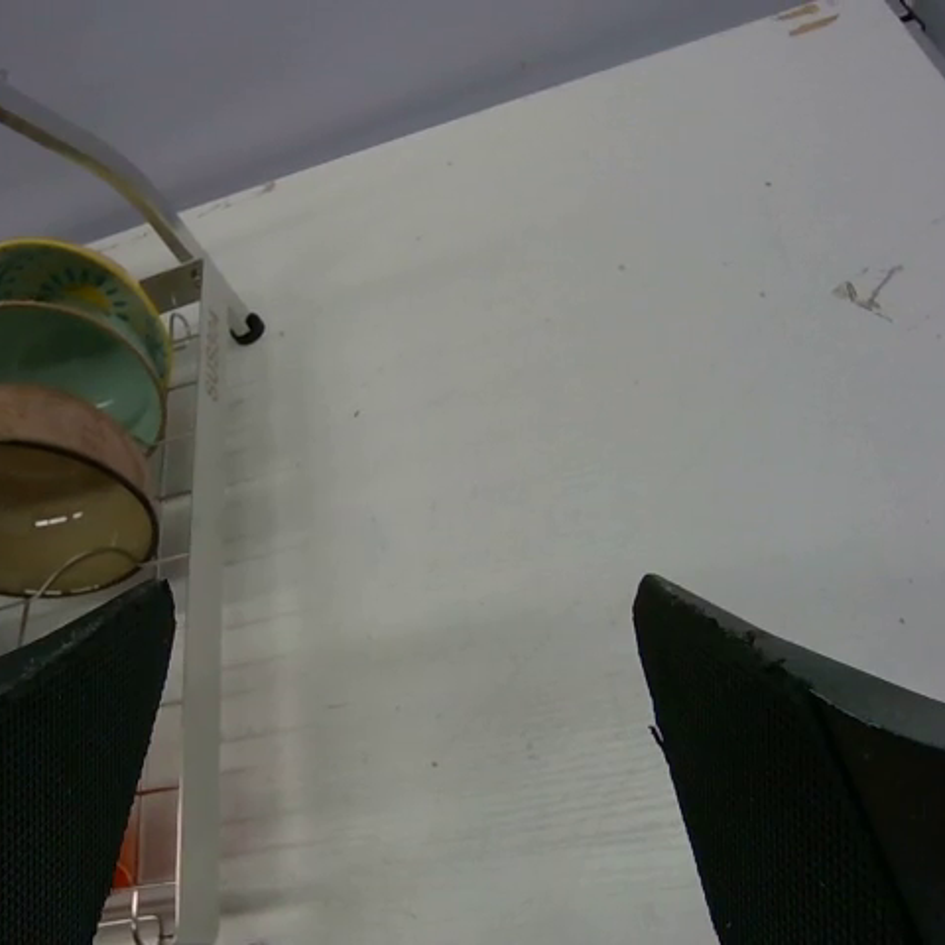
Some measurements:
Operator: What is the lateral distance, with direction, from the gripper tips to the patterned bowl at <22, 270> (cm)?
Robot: left by 20.8 centimetres
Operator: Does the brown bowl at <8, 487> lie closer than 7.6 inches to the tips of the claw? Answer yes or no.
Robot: no
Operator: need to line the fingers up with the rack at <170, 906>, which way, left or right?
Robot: left
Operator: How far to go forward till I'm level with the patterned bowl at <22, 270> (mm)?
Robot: 271 millimetres
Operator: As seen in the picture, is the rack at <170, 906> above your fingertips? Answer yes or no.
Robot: no
